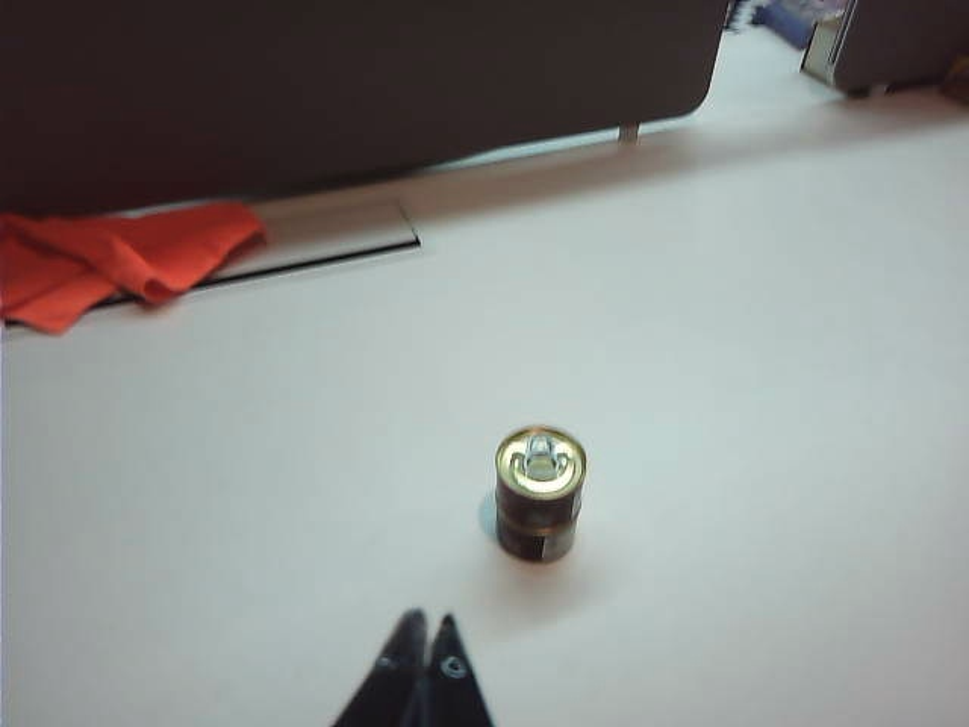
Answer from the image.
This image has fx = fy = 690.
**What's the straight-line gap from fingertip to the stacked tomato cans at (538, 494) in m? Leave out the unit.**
0.299

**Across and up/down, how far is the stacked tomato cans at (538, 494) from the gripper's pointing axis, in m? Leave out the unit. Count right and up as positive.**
0.030, -0.174

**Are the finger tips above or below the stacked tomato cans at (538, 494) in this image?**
below

